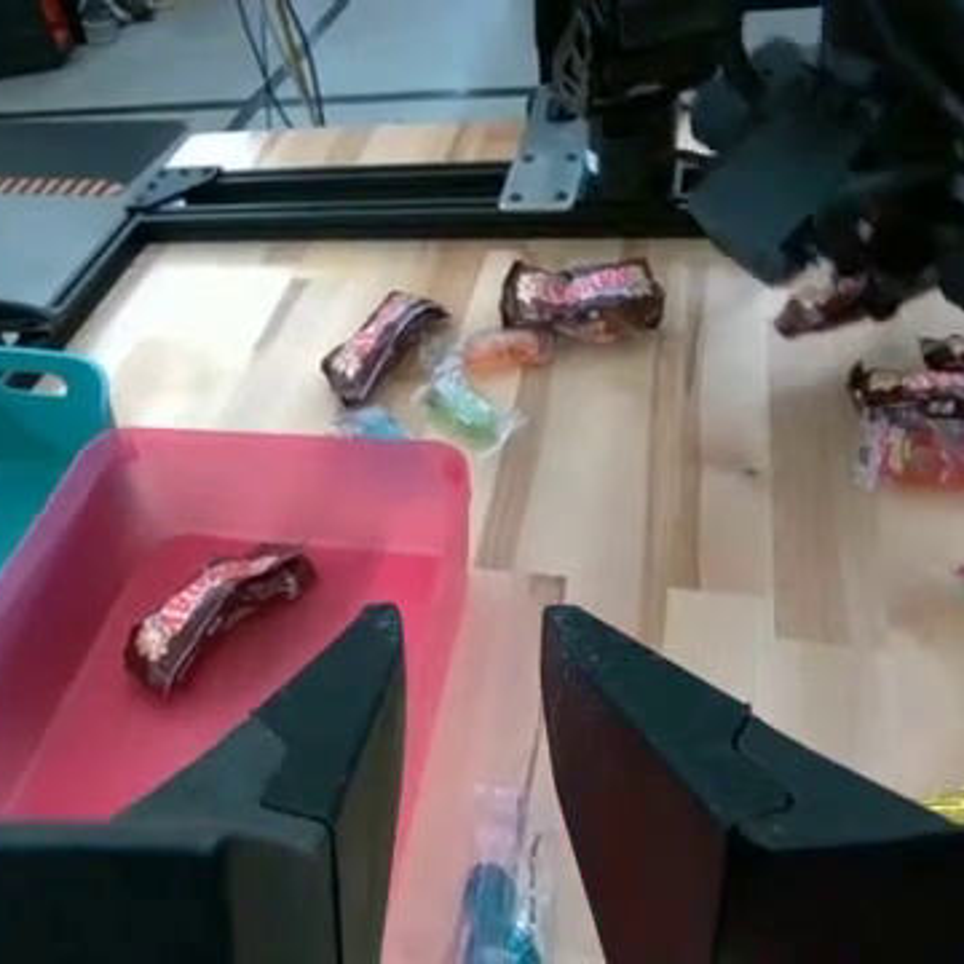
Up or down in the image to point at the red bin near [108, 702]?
down
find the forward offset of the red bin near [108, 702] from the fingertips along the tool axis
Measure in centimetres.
23.3cm
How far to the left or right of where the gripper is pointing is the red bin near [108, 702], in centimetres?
left: 13.9cm
